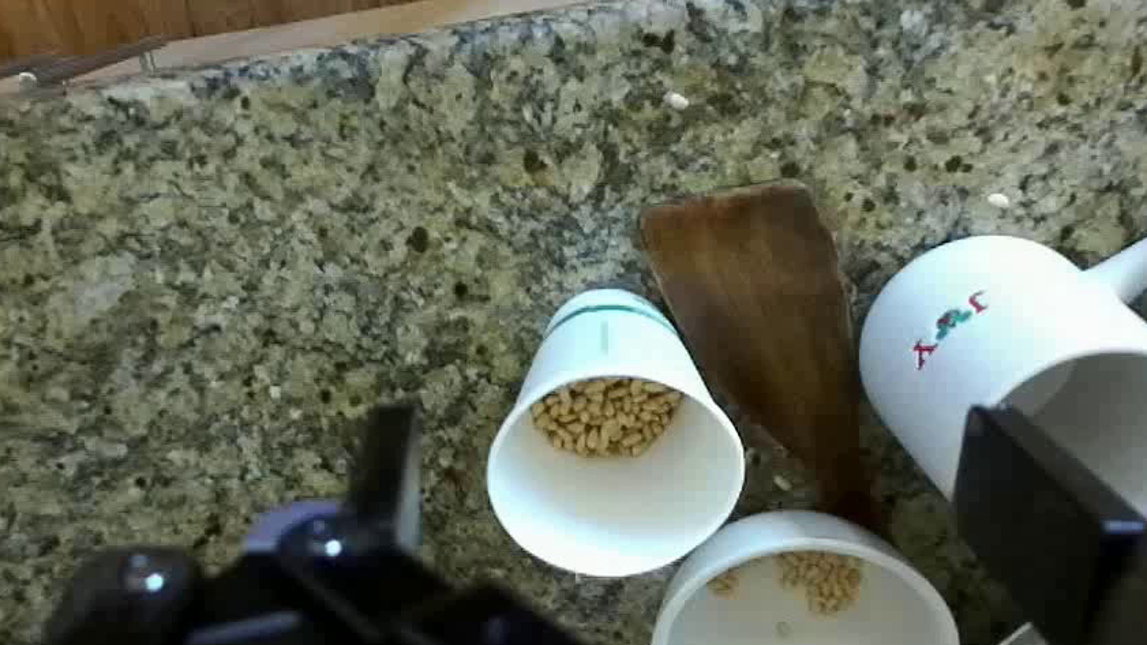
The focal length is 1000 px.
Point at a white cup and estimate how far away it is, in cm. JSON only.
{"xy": [745, 622], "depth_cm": 49.7}
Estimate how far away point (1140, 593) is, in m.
0.099
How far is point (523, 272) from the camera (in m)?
0.446
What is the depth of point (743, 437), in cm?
47.0
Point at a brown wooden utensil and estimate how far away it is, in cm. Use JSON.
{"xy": [739, 243], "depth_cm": 42.3}
